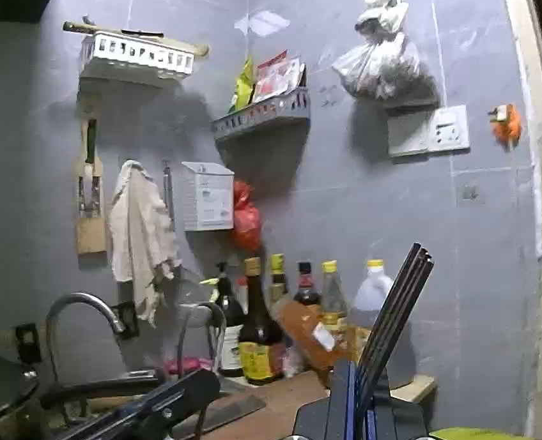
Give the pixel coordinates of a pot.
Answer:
(6, 403)

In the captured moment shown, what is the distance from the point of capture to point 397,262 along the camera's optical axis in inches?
30.63

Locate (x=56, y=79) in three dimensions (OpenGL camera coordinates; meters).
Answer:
(-0.488, 0.317, -0.741)

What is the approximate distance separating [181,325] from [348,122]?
24.26 inches

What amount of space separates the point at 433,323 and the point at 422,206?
23.9 cm

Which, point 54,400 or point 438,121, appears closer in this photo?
point 54,400

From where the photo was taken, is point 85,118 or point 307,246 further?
point 307,246

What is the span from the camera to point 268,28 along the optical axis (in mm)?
1053

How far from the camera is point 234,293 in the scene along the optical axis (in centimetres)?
90.4

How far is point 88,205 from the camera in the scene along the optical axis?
78.3 centimetres

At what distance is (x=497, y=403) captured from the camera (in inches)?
24.19

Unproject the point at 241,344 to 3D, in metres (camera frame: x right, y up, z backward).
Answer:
(-0.069, -0.260, -0.803)

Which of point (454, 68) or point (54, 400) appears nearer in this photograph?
point (54, 400)

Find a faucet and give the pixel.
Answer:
(77,297)

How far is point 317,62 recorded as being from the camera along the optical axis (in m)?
0.923

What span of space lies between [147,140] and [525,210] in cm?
82.5

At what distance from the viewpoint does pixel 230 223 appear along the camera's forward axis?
97.2 centimetres

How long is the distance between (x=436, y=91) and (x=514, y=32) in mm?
205

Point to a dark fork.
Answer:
[399,306]

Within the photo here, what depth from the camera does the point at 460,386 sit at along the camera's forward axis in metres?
0.673
